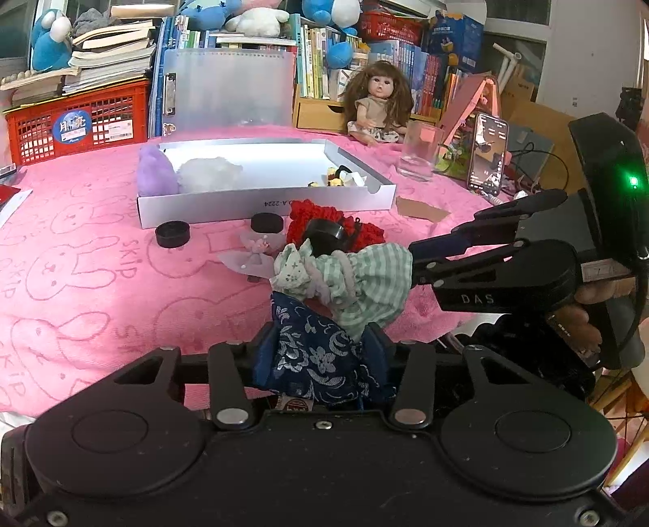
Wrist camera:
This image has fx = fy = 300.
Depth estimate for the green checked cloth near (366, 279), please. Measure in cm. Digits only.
19.1
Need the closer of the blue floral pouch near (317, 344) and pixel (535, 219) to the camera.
blue floral pouch near (317, 344)
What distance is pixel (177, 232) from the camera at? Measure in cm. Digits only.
25.4
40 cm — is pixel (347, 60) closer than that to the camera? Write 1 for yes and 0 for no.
0
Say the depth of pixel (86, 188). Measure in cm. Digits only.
33.4
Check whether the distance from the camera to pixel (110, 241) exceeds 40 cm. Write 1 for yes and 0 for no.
0
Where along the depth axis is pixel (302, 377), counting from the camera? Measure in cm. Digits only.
12.6
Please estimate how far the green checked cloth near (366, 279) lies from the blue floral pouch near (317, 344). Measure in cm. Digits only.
6.8
